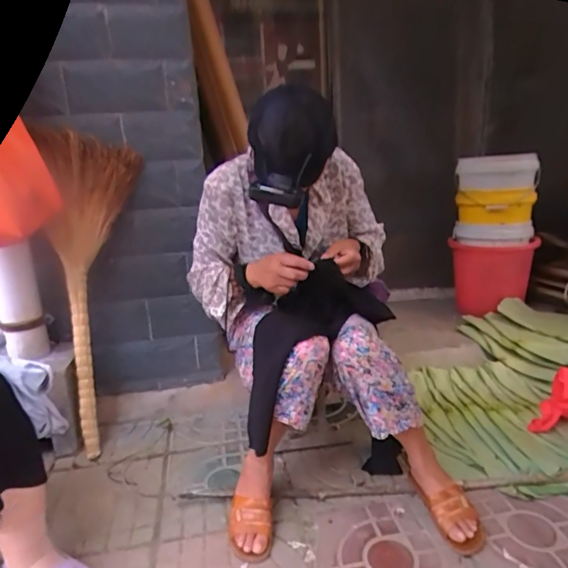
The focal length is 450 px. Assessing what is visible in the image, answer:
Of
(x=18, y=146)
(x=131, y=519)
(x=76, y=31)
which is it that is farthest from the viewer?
(x=76, y=31)

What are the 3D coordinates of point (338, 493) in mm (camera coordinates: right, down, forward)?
(125, 481, 1040)

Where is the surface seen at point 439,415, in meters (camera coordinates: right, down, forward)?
(0.428, 0.362, 1.250)

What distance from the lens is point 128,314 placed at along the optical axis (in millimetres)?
1448

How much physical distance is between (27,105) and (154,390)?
37.64 inches

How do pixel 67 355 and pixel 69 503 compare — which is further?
pixel 67 355

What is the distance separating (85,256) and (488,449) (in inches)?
47.30

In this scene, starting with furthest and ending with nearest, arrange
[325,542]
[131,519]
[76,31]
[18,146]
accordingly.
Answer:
[76,31] → [18,146] → [131,519] → [325,542]

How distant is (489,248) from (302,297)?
3.782 ft

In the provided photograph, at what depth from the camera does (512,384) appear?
57.85 inches

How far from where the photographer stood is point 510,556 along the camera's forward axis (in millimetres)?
849

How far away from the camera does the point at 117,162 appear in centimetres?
135.1

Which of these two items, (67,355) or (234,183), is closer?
(234,183)

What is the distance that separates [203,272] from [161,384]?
2.120 ft

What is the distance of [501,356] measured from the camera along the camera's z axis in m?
1.589

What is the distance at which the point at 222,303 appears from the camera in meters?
1.016

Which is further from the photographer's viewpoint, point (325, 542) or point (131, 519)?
point (131, 519)

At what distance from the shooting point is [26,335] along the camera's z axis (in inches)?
51.08

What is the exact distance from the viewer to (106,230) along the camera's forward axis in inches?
52.75

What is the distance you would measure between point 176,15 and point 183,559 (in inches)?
55.41

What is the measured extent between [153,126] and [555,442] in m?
1.448

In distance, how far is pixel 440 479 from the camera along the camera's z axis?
3.165 ft

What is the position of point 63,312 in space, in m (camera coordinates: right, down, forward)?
(-0.645, 0.083, 1.326)
